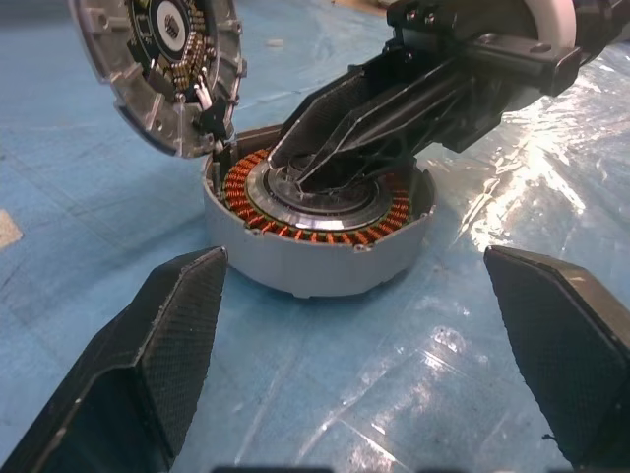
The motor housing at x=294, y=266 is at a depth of 12.7 centimetres.
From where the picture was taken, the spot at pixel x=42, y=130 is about 21.8 centimetres away.
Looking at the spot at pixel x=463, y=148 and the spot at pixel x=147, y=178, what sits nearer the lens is the spot at pixel x=463, y=148.
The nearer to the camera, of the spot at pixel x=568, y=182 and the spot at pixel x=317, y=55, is the spot at pixel x=568, y=182.
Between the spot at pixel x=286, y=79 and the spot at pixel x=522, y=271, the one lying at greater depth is the spot at pixel x=286, y=79.
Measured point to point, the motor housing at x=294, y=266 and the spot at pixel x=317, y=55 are 33.1 centimetres apart.
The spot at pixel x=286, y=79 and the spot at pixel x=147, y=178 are 17.9 centimetres apart.
